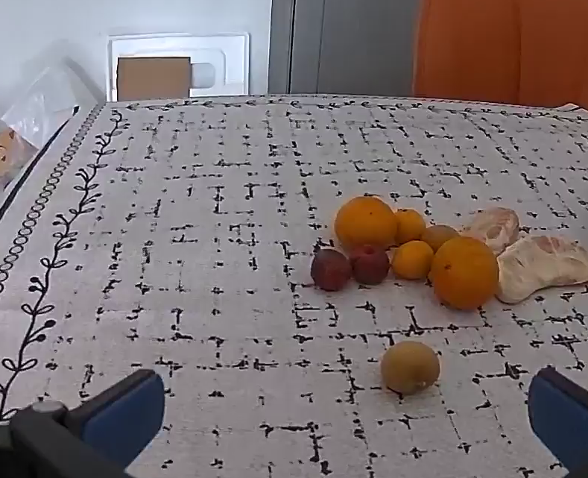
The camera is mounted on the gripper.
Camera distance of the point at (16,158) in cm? ~159.5 cm
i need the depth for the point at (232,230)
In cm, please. ~36.9 cm
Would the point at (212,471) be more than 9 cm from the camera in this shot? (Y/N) Y
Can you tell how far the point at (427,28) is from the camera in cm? ~77.1 cm
